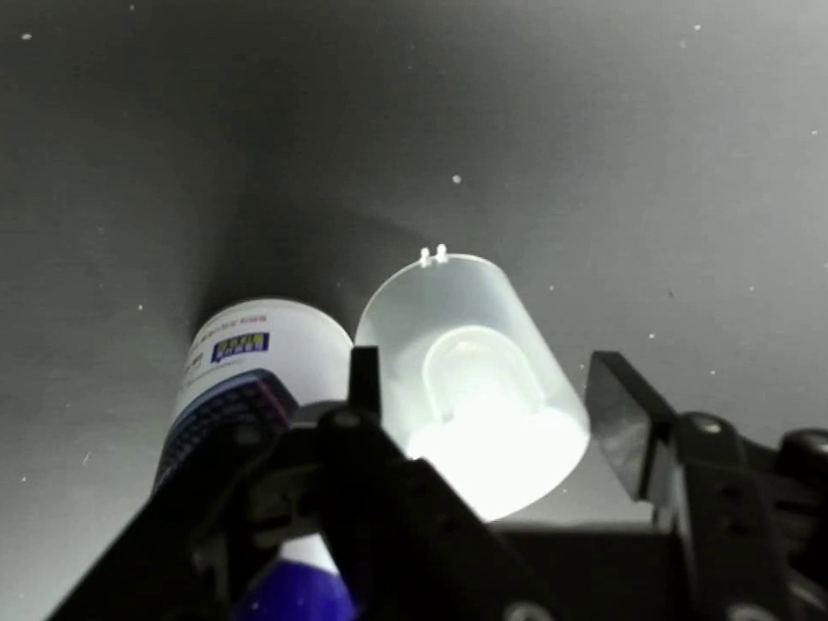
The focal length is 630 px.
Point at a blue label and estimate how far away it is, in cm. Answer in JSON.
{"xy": [249, 343], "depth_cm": 19.3}
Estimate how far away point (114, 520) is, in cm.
28.1
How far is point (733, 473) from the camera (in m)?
0.099
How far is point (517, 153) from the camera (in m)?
0.191
